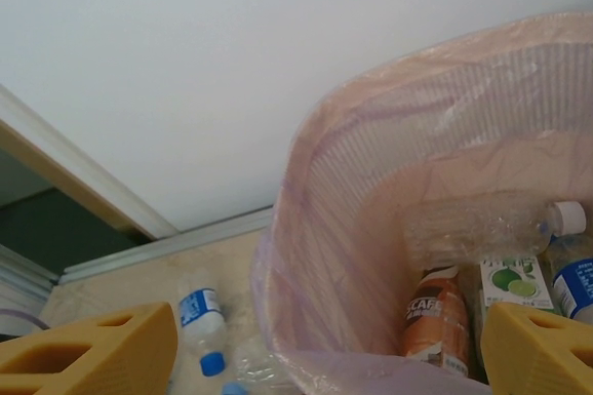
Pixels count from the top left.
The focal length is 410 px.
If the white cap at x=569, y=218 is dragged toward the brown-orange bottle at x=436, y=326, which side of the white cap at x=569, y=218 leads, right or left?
left

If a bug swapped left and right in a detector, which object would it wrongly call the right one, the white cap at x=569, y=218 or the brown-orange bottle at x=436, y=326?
the brown-orange bottle

